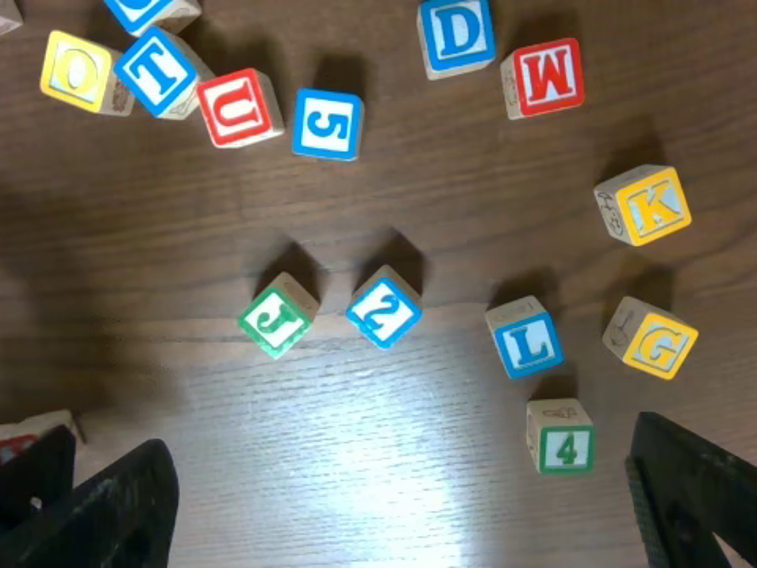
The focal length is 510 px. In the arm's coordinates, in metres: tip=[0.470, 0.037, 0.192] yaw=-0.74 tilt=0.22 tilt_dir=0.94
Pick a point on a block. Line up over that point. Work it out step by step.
Block: pixel (641, 198)
Where the gripper would land: (396, 282)
Offset right in the picture ≈ 0.118 m
Offset up in the picture ≈ 0.044 m
Picture right, in the arm's axes = (cos(yaw), sin(yaw)) = (cos(-0.74), sin(-0.74)) = (0.738, -0.674)
Picture up, in the arm's axes = (-sin(yaw), cos(yaw)) = (0.674, 0.738)
Move = offset right × picture right + offset up × picture up = 0.118 × (0.738, -0.674) + 0.044 × (0.674, 0.738) = (0.117, -0.047) m
New position = tip + move = (0.470, 0.037) + (0.117, -0.047) = (0.587, -0.010) m
Distance to move = √(0.117² + (-0.047)²) = 0.126 m
Lined up to begin with (within 0.02 m)? 0.126 ≥ 0.02, so no
